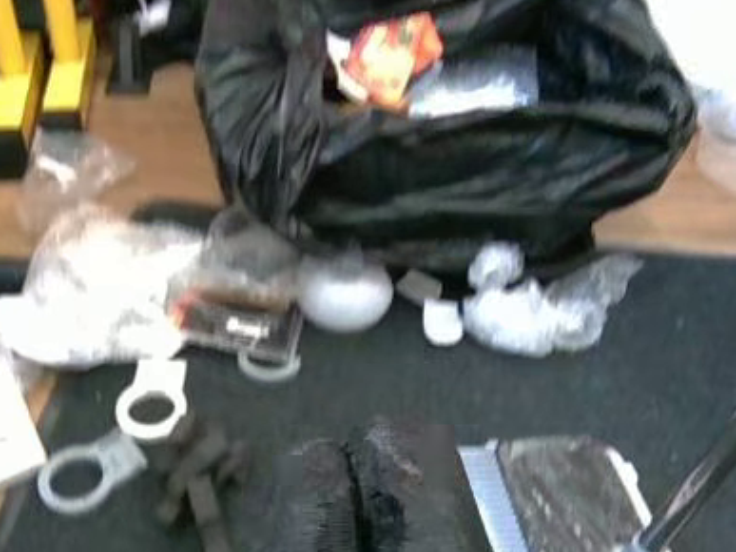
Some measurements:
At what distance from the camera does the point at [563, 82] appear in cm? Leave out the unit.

90.7

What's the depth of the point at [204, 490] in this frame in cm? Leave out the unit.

56.5

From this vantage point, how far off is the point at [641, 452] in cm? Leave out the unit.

70.6

